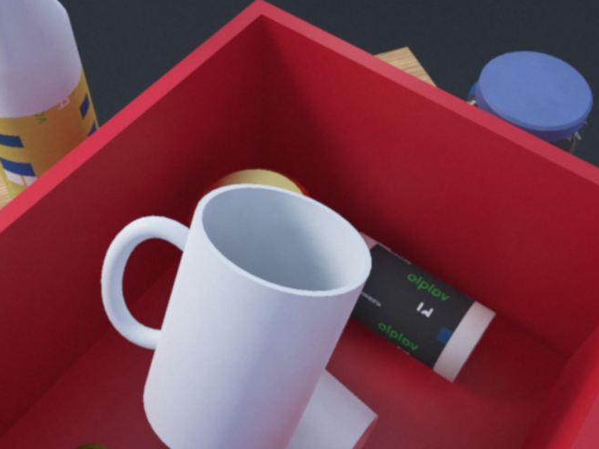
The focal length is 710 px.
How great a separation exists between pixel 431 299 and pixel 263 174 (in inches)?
5.47

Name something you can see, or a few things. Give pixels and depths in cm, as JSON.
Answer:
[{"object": "bottle", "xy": [419, 312], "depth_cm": 47.0}, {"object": "mug", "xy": [239, 322], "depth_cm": 29.6}]

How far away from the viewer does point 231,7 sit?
2.124 m

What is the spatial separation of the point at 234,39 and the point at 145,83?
1550 millimetres

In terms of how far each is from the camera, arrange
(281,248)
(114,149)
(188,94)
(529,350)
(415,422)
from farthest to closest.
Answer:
1. (529,350)
2. (415,422)
3. (188,94)
4. (114,149)
5. (281,248)

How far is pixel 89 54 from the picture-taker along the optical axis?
1982mm

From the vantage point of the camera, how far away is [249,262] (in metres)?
0.375

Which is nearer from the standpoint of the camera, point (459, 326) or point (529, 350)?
point (459, 326)

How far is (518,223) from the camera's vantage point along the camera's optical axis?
0.449 metres

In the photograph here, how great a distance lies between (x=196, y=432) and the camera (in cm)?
33.3

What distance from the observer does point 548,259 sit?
1.490ft

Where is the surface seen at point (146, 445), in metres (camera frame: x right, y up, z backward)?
(-0.101, -0.146, -0.463)

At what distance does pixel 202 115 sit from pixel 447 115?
157 mm

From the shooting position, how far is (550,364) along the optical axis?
51.1 centimetres

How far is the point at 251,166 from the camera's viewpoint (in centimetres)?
57.2

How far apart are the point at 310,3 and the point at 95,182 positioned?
187.2 centimetres

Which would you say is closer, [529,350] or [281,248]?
[281,248]

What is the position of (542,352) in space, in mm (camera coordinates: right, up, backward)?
(175, -92, -516)
